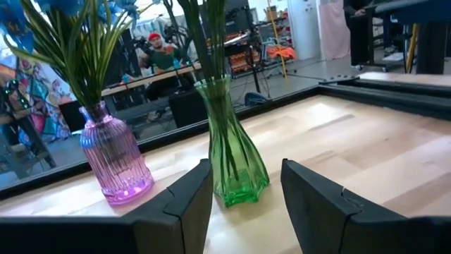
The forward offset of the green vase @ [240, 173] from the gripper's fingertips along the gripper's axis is 109 mm.
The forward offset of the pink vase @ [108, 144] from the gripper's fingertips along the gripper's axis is 153 mm.
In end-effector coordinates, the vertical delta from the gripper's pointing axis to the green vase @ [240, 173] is 68 mm down.
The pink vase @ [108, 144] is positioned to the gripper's left.
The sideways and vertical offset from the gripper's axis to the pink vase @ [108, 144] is 153 mm left and 56 mm down.
